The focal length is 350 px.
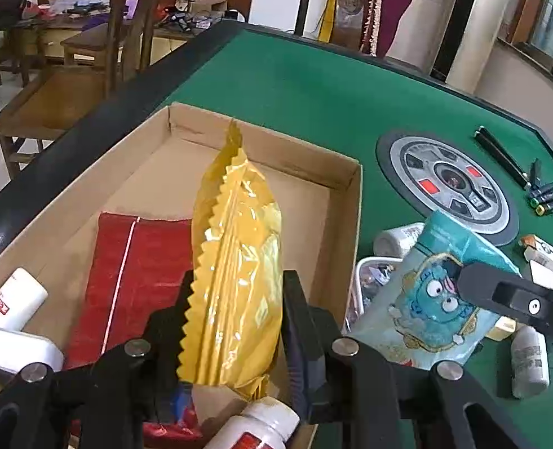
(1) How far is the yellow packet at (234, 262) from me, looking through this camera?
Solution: About 7.5 centimetres
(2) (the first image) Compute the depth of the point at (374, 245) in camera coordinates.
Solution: About 28.9 centimetres
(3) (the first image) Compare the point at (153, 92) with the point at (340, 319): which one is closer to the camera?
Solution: The point at (340, 319)
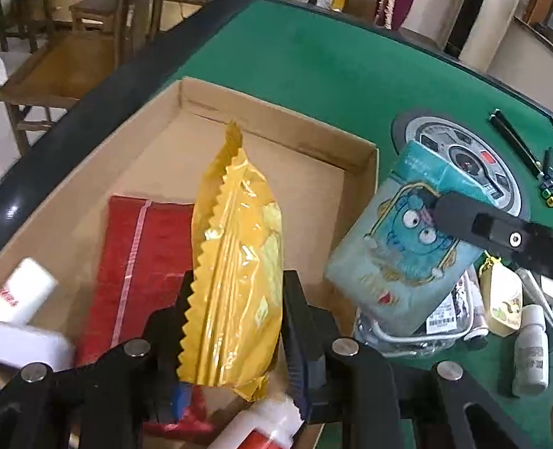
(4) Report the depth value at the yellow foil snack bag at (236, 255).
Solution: About 7.8 centimetres
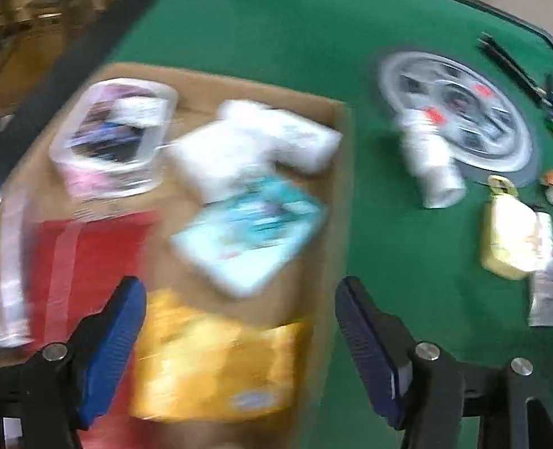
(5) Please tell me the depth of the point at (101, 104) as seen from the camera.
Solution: About 22.7 centimetres
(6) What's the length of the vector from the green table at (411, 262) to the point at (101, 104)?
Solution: About 25.5 centimetres
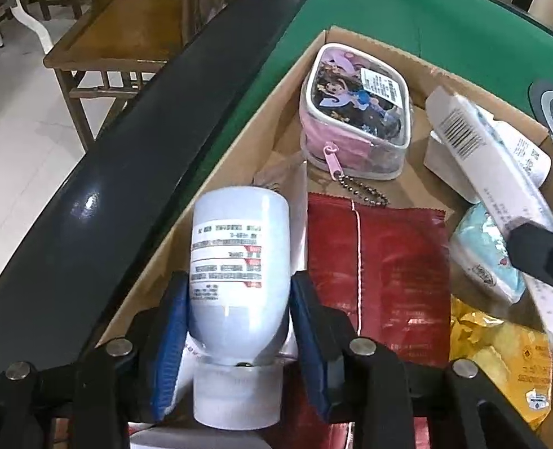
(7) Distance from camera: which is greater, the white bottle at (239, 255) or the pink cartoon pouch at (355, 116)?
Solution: The pink cartoon pouch
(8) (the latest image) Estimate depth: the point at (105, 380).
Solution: About 6.5 centimetres
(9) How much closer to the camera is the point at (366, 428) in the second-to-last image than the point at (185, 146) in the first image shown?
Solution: 17.6 centimetres
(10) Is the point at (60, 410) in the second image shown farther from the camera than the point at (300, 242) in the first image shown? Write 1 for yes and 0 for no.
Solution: 0
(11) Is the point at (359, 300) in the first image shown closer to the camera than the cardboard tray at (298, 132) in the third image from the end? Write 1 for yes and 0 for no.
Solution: 1
